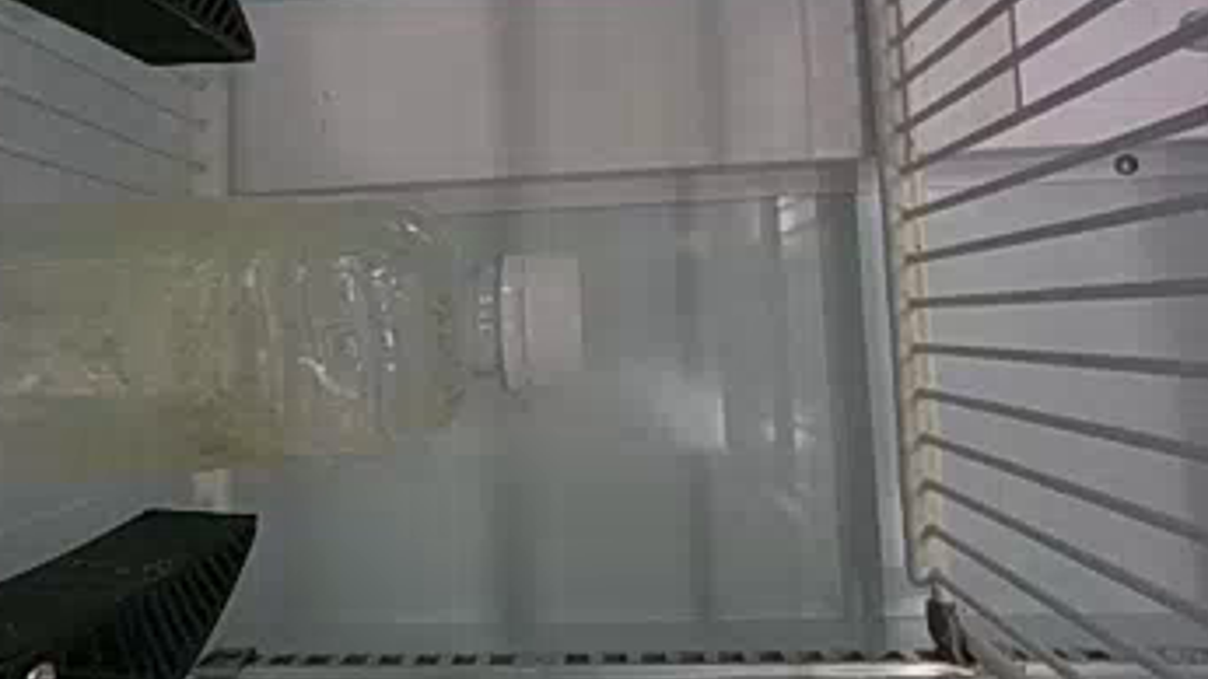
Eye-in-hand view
**Should a centred tool travel towards or away from the right side of the frame to grab the bottle located at x=194, y=334?**
away from

**Would moving the bottle located at x=194, y=334 leftward in the camera view bring it horizontally closer to the white cap located at x=540, y=278?**
no

**Is this statement true or false: the bottle located at x=194, y=334 is larger than the white cap located at x=540, y=278 in real life?**
true

